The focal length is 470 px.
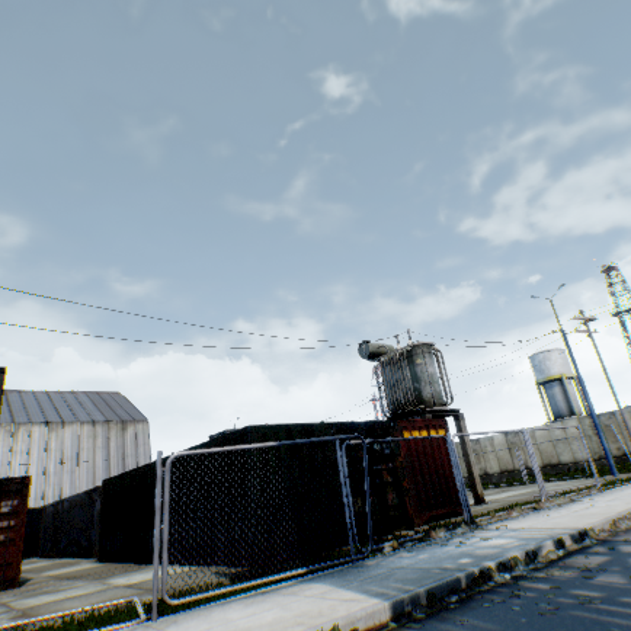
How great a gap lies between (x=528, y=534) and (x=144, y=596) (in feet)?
24.1

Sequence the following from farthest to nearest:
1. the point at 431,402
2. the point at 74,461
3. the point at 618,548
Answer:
the point at 74,461 > the point at 431,402 > the point at 618,548

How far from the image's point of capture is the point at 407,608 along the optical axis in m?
6.00

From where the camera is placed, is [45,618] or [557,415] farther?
[557,415]

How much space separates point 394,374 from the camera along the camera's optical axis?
20864 millimetres

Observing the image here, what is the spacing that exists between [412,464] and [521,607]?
9239 millimetres

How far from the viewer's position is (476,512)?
51.6 ft

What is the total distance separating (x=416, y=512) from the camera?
14.0m

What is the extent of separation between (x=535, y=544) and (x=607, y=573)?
1789 millimetres

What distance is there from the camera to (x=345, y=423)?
13.6 meters

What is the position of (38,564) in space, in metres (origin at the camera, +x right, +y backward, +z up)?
(-13.25, -23.60, -11.91)

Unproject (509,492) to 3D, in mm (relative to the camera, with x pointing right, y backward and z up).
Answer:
(9834, -24125, -8883)

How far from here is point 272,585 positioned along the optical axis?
8.18 meters

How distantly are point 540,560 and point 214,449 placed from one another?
552cm

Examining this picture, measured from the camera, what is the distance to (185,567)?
1275 centimetres

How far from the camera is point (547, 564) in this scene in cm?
748

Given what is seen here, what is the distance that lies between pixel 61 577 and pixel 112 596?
283 inches

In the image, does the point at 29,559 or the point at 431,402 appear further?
the point at 29,559

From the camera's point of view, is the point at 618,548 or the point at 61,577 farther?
the point at 61,577

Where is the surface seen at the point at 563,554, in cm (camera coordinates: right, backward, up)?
(415, -805, -398)

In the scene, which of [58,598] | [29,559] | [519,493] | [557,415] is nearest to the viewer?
[58,598]

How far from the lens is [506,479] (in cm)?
3514

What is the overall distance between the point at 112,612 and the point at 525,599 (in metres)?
6.78
